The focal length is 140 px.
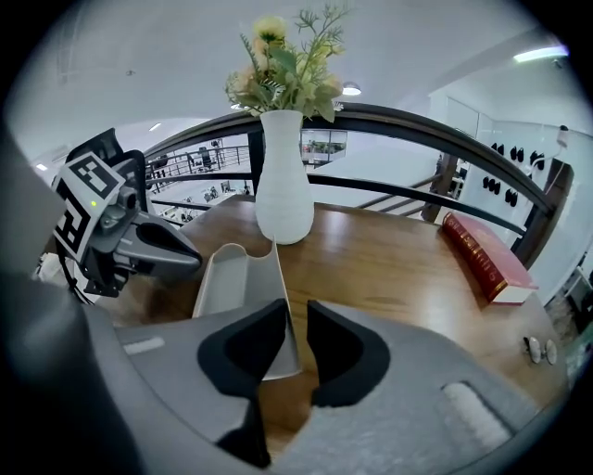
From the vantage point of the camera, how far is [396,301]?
146mm

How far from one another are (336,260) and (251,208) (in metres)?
0.274

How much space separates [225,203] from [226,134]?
0.278 metres

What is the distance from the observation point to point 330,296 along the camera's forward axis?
16.3cm

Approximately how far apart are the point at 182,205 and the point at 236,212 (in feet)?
2.642

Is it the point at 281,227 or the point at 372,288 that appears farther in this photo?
the point at 281,227

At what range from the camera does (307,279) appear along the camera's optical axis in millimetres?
186

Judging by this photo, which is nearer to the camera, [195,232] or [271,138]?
[271,138]

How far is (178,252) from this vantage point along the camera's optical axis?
0.462ft

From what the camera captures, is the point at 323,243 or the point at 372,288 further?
the point at 323,243

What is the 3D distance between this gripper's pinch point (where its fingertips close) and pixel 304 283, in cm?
7.8

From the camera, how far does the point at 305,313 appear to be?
0.146 metres

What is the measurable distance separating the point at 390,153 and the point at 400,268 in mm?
1877

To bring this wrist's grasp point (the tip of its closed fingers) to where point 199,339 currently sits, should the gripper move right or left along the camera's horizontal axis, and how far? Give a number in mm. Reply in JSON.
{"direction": "left", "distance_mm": 36}

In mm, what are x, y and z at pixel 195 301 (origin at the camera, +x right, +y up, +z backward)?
(-130, -88, -149)

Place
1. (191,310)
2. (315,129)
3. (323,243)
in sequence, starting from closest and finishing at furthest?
(191,310) < (323,243) < (315,129)

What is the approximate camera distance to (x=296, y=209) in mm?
206

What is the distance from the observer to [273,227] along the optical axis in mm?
219

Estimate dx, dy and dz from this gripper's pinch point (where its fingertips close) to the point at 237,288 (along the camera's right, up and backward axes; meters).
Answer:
(-0.067, -0.018, -0.057)

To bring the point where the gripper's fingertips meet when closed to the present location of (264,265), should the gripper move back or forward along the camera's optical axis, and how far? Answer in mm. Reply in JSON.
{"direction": "forward", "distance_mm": 93}

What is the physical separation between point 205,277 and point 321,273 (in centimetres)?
16.5

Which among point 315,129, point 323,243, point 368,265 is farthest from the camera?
point 315,129

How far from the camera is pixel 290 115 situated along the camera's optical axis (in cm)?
14.4

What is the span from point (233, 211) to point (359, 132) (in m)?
0.422

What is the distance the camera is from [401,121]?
264 mm

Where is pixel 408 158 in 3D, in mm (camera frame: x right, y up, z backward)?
(1389, 928, -1332)

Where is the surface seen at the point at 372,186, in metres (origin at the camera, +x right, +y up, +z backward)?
(0.253, 0.155, -0.412)
